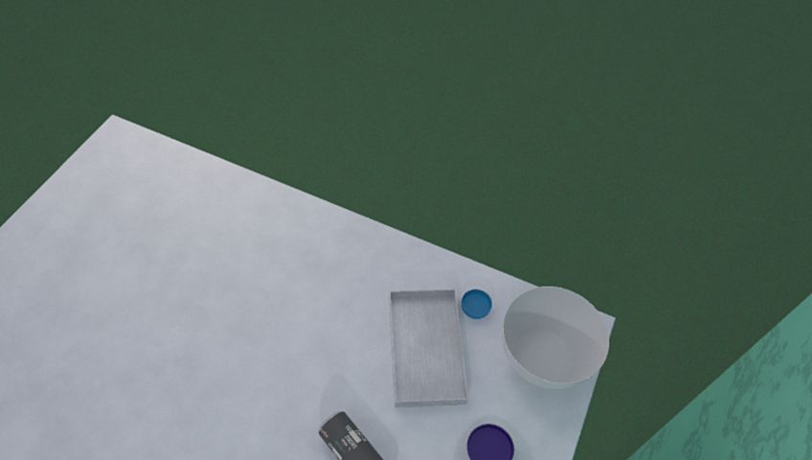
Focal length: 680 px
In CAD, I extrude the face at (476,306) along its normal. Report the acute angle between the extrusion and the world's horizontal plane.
roughly 90 degrees
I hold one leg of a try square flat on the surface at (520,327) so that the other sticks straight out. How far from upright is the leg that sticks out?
roughly 57 degrees
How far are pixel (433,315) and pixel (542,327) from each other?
roughly 19.7 cm
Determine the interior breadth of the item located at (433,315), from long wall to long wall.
roughly 11.6 cm
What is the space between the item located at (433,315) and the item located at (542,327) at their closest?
roughly 7.1 cm
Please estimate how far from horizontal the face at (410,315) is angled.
roughly 0 degrees
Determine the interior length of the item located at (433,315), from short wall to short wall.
roughly 20.4 cm
